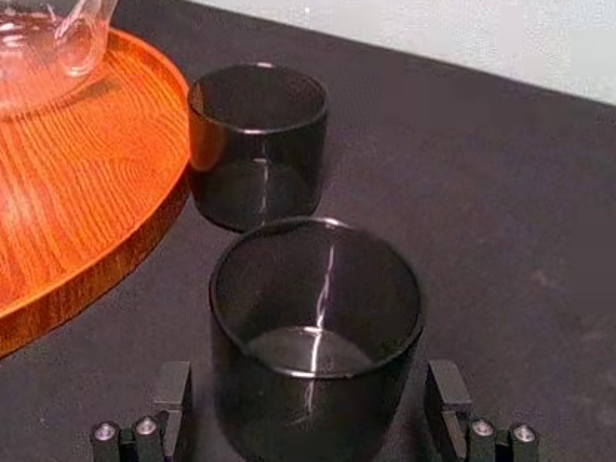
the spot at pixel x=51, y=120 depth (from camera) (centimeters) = 33.6
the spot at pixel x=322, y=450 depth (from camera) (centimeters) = 17.7
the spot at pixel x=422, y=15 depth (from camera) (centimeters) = 43.8
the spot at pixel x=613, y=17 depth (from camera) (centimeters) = 38.5
